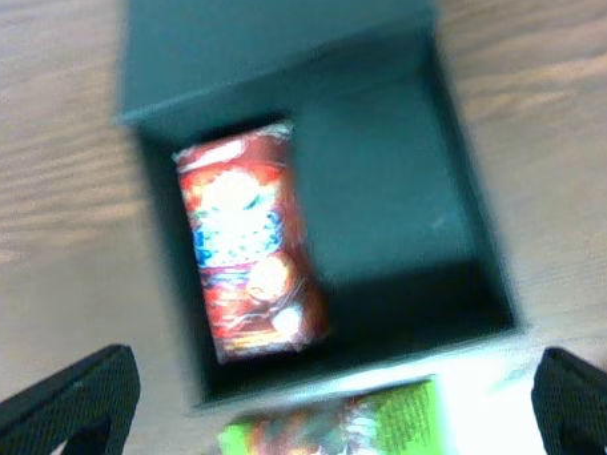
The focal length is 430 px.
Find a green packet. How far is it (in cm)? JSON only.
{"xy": [384, 422], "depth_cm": 29.4}
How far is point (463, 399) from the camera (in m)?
0.312
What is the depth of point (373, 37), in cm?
25.3
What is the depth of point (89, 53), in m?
0.356
